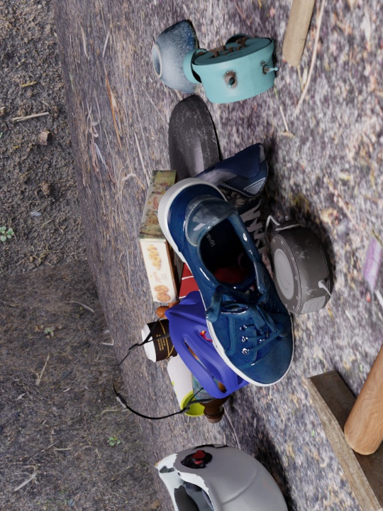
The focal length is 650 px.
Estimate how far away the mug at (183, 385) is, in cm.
129.1
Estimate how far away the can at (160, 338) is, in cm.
119.9
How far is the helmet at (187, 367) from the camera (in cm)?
93.2
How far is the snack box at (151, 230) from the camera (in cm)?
98.3
